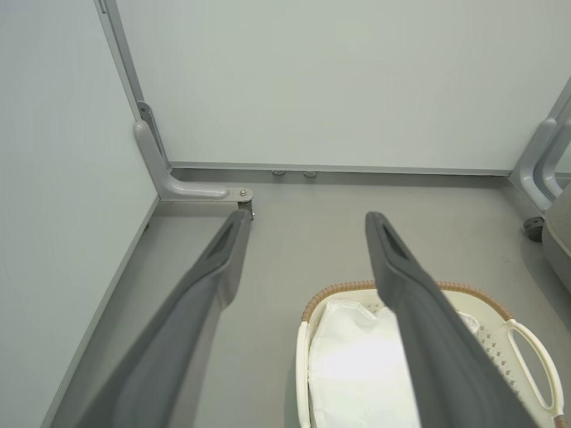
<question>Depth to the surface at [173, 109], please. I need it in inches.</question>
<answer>It's roughly 26 inches from the lens.</answer>
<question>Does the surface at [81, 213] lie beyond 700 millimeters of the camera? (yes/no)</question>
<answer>No.</answer>
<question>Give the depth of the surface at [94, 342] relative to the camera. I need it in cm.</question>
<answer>52 centimeters, roughly.</answer>
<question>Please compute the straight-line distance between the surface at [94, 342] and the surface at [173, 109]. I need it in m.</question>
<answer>My estimate is 0.49 meters.</answer>
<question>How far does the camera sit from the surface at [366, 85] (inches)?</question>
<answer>I'd say 24 inches.</answer>
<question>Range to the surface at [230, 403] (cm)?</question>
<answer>Roughly 45 centimeters.</answer>
